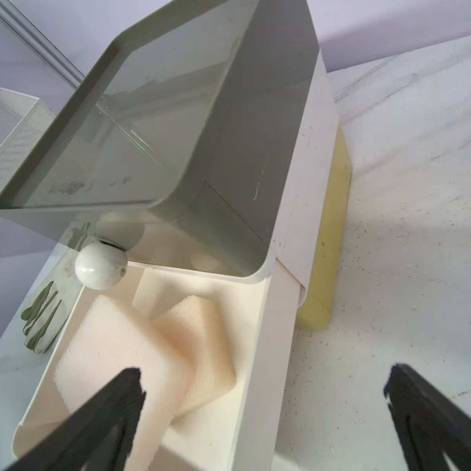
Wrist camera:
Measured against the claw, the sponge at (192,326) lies left.
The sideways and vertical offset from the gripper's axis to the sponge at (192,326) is 54 mm left and 63 mm down.
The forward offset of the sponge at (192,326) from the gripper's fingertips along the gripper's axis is 86 mm.
